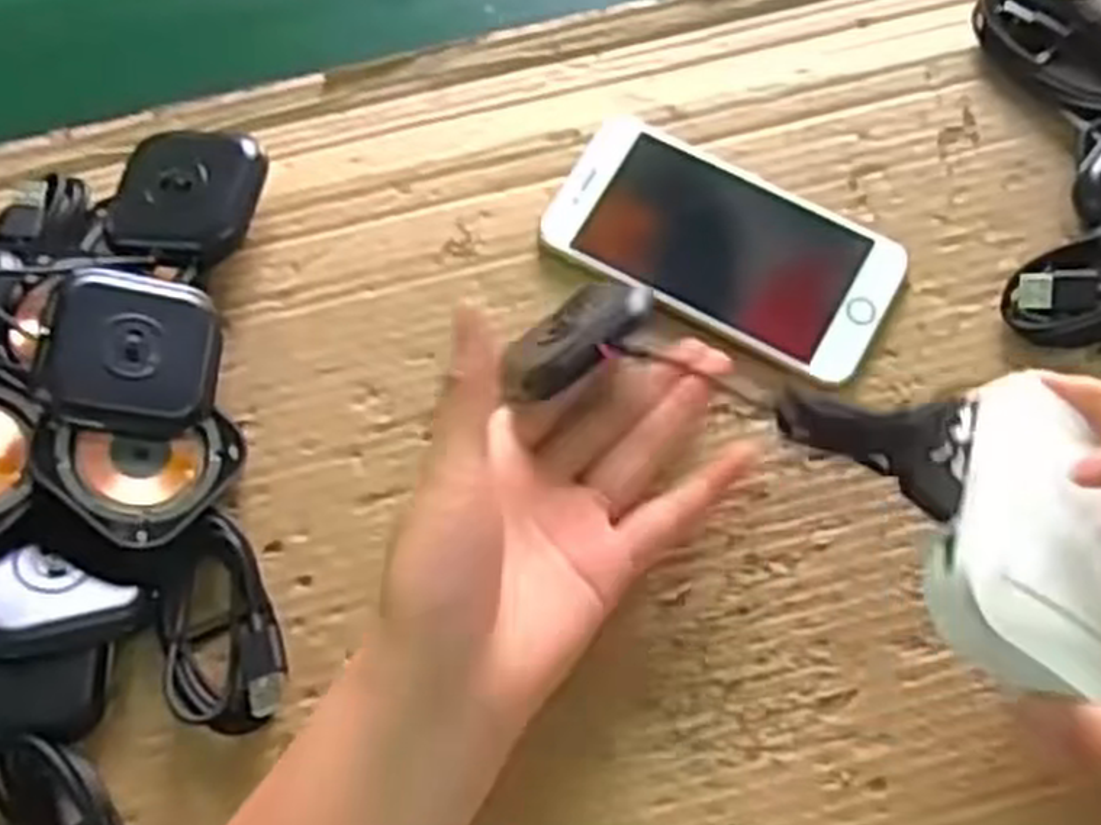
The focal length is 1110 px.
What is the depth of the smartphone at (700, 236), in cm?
43.6
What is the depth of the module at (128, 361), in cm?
40.1
